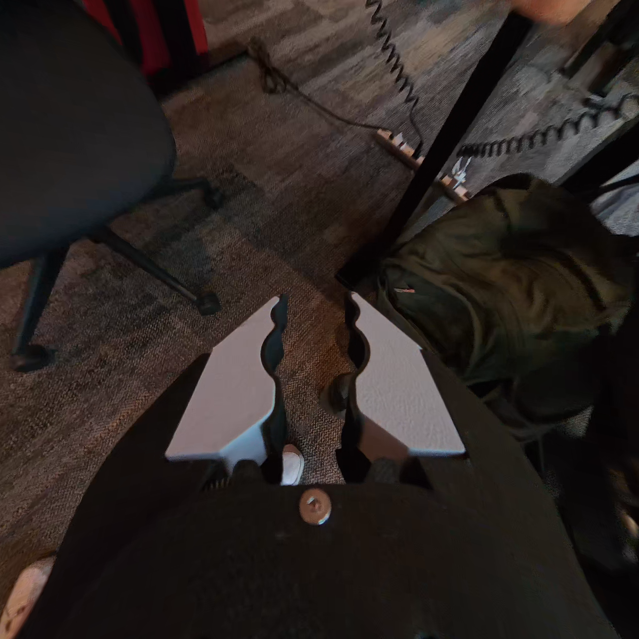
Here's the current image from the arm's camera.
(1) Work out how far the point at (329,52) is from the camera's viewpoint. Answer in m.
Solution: 1.25 meters.
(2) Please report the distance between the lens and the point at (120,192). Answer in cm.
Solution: 37 centimeters.
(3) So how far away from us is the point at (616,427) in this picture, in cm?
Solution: 29 centimeters.
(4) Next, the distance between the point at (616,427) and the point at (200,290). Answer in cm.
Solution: 86 centimeters.
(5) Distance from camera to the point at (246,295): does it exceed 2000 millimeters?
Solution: No.
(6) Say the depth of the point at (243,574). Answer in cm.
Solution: 4 centimeters.
